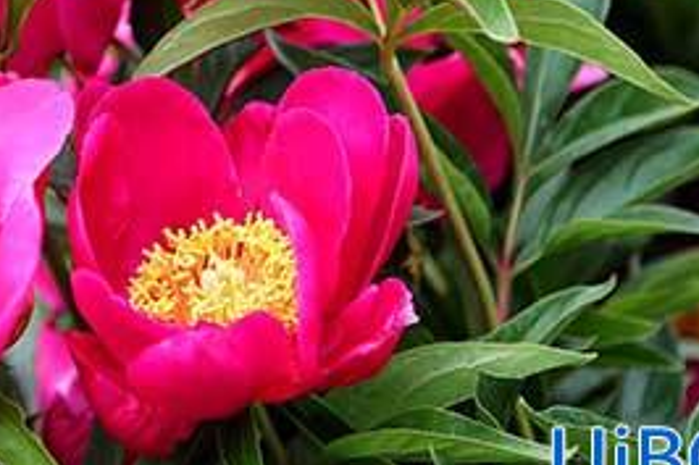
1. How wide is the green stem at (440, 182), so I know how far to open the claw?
Close to 0.5 cm.
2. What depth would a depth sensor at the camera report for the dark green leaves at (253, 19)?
It's roughly 81.4 cm from the lens.
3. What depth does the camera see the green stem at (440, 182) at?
I'd say 82.8 cm.
